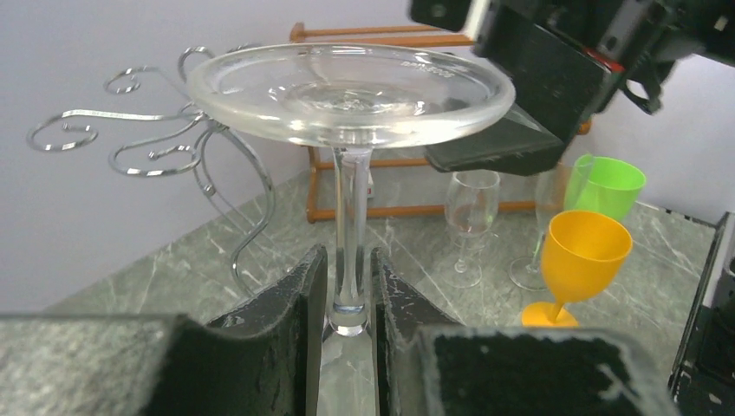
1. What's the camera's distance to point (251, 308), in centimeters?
8.3
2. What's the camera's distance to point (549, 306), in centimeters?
52.1
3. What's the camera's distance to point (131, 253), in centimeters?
62.5
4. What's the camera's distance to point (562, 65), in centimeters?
18.0
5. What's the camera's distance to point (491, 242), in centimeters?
63.5
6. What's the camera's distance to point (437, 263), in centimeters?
59.9
